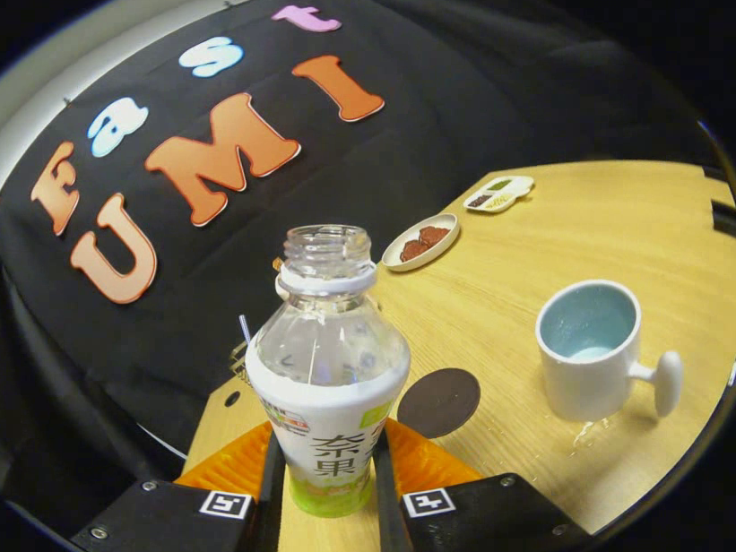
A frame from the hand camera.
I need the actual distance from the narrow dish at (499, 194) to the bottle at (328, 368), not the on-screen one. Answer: About 67.0 centimetres apart.
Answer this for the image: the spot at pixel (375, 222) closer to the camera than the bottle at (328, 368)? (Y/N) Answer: N
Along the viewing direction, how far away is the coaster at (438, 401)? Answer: That's 28.2 centimetres.
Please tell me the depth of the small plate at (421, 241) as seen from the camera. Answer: 65.7 centimetres from the camera.
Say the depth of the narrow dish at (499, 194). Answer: Depth: 61.2 centimetres.
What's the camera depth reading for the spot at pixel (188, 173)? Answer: It's roughly 61.9 centimetres from the lens.
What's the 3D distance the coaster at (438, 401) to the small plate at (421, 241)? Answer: Close to 44.7 centimetres.
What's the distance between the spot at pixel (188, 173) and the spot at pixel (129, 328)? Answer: Around 53.0 centimetres, point to point.
